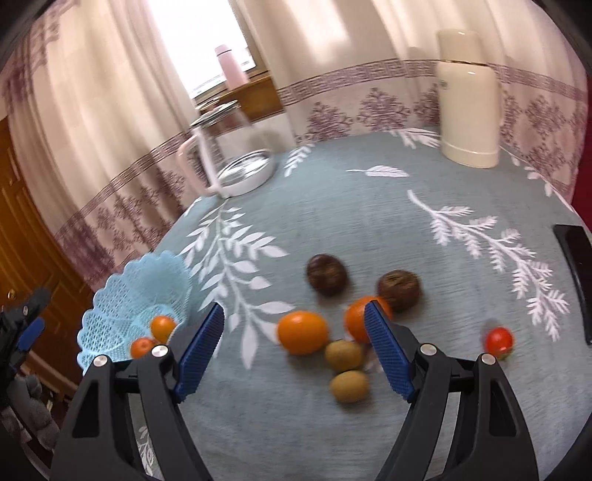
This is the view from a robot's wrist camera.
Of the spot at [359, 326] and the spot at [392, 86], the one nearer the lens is the spot at [359, 326].
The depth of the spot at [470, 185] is 0.255 m.
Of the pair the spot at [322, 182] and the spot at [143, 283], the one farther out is the spot at [322, 182].
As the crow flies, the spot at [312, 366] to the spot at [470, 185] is 0.322 m.
